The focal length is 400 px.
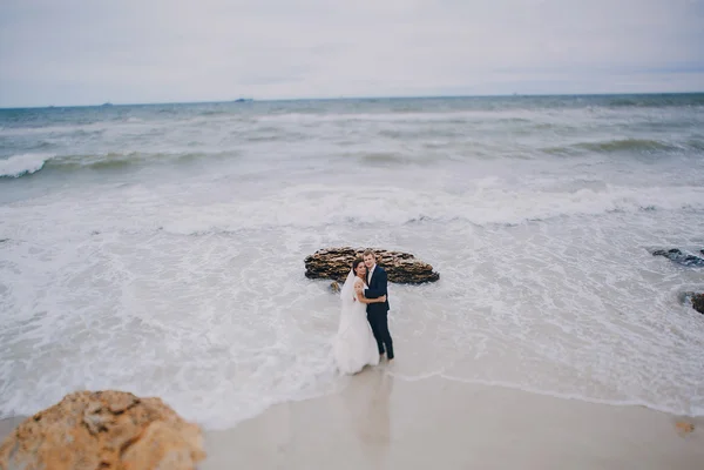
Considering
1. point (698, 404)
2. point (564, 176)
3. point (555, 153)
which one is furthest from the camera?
point (555, 153)

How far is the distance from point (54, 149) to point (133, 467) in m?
30.0

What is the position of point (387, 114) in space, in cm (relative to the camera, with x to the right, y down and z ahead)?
(482, -1620, 5322)

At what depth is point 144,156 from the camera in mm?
22516

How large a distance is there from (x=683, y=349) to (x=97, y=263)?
37.0 feet

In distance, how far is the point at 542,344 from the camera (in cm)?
598

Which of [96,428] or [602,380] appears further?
[602,380]

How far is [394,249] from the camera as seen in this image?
966 centimetres

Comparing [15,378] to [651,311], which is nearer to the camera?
[15,378]

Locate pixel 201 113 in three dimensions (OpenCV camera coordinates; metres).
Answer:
(-24.87, -20.03, 65.19)

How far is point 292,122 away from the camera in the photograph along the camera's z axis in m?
43.9

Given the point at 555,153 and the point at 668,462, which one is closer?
the point at 668,462

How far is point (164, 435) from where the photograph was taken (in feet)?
12.5

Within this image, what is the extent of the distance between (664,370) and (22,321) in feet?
32.9

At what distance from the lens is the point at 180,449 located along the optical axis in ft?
12.6

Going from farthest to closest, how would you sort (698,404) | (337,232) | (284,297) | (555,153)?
1. (555,153)
2. (337,232)
3. (284,297)
4. (698,404)

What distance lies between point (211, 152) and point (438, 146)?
14103 mm

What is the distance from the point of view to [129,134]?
34.9 metres

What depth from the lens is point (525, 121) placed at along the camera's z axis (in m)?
38.9

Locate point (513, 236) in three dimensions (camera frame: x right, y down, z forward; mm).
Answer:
(4271, 47, 10461)

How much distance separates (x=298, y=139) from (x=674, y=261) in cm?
2548

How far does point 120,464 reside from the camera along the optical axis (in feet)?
11.6

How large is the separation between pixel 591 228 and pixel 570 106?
68092 mm
